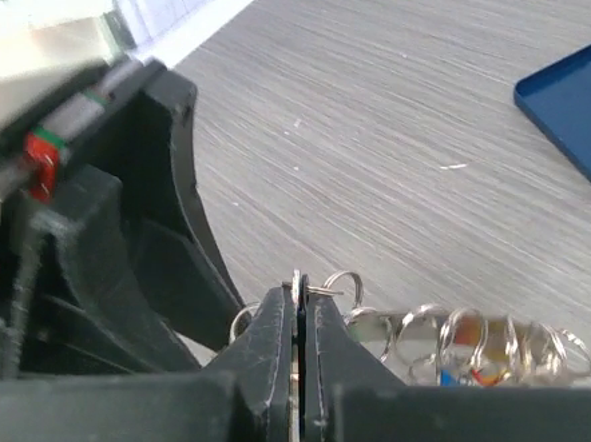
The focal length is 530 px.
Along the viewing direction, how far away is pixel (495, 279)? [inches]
16.3in
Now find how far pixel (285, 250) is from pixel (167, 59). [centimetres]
38.8cm
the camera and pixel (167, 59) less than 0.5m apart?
No
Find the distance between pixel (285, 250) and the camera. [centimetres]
49.5cm
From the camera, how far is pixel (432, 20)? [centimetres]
61.6cm
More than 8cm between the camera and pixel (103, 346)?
Yes
